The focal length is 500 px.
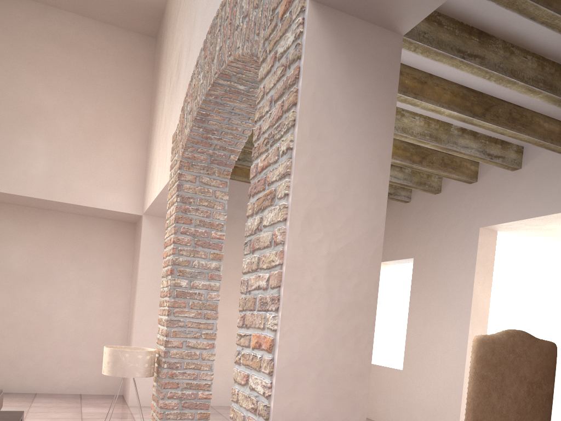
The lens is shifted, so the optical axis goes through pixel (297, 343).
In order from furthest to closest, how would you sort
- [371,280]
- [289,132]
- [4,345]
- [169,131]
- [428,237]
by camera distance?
[4,345]
[428,237]
[169,131]
[371,280]
[289,132]

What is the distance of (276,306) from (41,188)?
15.7 ft

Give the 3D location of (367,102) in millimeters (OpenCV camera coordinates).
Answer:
(254, -866, 1785)

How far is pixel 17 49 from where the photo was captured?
5.18m

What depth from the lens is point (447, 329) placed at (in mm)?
5183

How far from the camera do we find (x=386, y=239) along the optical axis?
6327mm

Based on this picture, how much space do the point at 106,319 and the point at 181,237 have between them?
3.11 meters

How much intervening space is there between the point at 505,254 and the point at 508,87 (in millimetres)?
5691

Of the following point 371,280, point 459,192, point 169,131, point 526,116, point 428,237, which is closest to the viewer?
point 371,280

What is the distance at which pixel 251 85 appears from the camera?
2.81 meters

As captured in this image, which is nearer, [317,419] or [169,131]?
[317,419]

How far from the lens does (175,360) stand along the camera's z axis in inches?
149

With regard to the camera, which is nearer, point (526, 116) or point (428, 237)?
point (526, 116)

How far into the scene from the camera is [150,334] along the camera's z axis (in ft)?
19.3

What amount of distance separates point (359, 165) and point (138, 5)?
475cm

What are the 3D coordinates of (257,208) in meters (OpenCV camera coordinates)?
(-0.16, -0.53, 1.97)

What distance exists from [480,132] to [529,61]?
1.26m

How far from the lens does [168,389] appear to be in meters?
3.78

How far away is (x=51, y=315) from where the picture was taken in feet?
20.0

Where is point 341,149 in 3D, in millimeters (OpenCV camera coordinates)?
(155, -683, 1756)

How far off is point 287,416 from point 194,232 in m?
2.41

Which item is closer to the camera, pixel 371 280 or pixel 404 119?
pixel 371 280

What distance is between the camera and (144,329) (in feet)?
19.1
